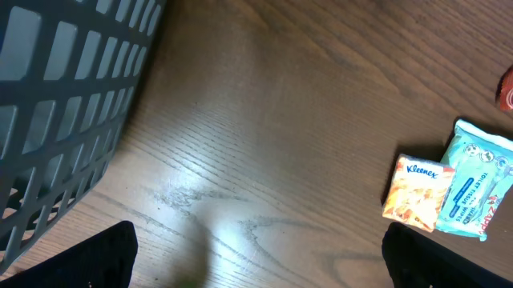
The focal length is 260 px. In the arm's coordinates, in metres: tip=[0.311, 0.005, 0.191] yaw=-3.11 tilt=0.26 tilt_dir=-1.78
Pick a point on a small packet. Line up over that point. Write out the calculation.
Small packet: at (422, 177)
Where the gripper would land: (246, 138)
Gap right in the picture ≈ 0.191 m
Gap up in the picture ≈ -0.038 m
Picture right, in the arm's axes = (cos(yaw), sin(yaw)) = (cos(-3.11), sin(-3.11)) = (-1.000, -0.032)
Picture up, in the arm's axes = (-sin(yaw), cos(yaw)) = (0.032, -1.000)
Move = gap right · picture right + gap up · picture up = 0.191 · (-1.000, -0.032) + (-0.038) · (0.032, -1.000) = (-0.192, 0.032) m
New position = tip + move = (0.311, 0.005) + (-0.192, 0.032) = (0.119, 0.037) m
Distance to move = √((-0.192)² + 0.032²) = 0.195 m
Lined up already (within 0.02 m)? 0.195 ≥ 0.02, so no
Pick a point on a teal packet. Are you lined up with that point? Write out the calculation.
Teal packet: at (478, 155)
Where the gripper would land: (246, 138)
Gap right in the picture ≈ 0.253 m
Gap up in the picture ≈ -0.015 m
Picture right, in the arm's axes = (cos(yaw), sin(yaw)) = (cos(-3.11), sin(-3.11)) = (-1.000, -0.032)
Picture up, in the arm's axes = (-sin(yaw), cos(yaw)) = (0.032, -1.000)
Move = gap right · picture right + gap up · picture up = 0.253 · (-1.000, -0.032) + (-0.015) · (0.032, -1.000) = (-0.253, 0.007) m
New position = tip + move = (0.311, 0.005) + (-0.253, 0.007) = (0.058, 0.012) m
Distance to move = √((-0.253)² + 0.007²) = 0.253 m
Lined up (within 0.02 m)? 0.253 ≥ 0.02, so no
